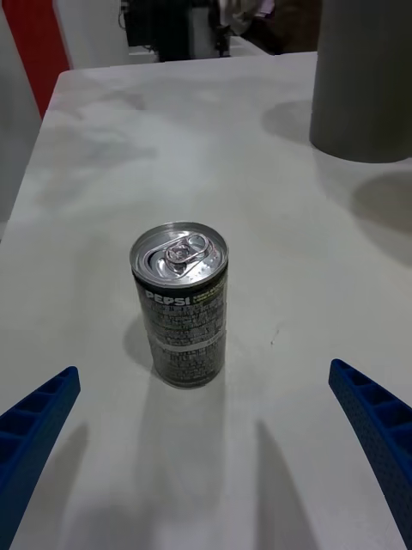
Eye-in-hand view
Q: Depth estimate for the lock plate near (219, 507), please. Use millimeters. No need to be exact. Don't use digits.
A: Not in frame.
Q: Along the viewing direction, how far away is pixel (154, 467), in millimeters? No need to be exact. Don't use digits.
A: One hundred ninety-two millimetres.
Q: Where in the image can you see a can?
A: (180, 317)
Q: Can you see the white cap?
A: No.
